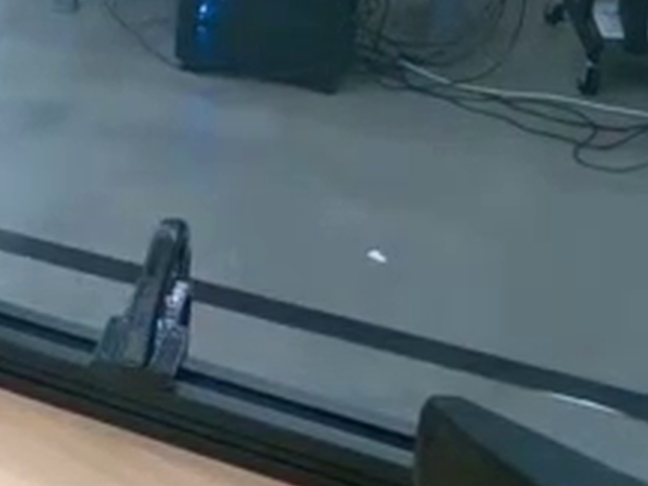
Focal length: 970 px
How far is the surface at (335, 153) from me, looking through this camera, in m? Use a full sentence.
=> Relative to the camera, the surface at (335, 153) sits at a depth of 2.34 meters.
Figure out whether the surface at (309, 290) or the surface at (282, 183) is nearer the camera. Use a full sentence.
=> When the surface at (282, 183) and the surface at (309, 290) are compared by distance to the camera, the closer is the surface at (309, 290).
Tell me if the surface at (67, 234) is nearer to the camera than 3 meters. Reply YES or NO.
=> YES.
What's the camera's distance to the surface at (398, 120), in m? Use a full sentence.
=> Seen from the camera, the surface at (398, 120) lies at a depth of 2.56 meters.
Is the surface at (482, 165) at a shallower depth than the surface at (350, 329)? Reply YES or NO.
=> NO.
